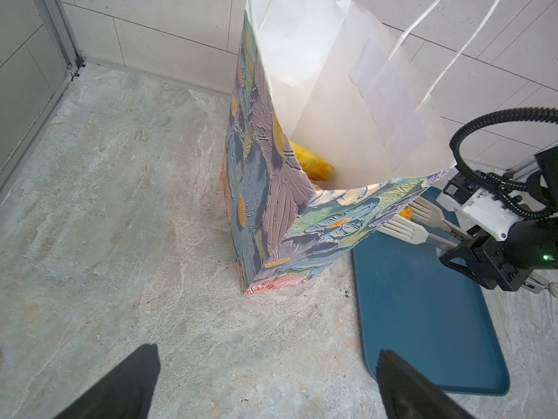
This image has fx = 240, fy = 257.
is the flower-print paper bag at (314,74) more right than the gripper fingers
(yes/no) Yes
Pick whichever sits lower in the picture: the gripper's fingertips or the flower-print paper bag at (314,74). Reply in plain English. The gripper's fingertips are lower in the picture.
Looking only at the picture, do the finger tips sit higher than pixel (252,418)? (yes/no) Yes.
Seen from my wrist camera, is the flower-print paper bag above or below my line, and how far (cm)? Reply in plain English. That's 10.6 cm up, gripper frame.
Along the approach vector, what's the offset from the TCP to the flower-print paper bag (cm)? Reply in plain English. 29.5 cm in the pointing direction.
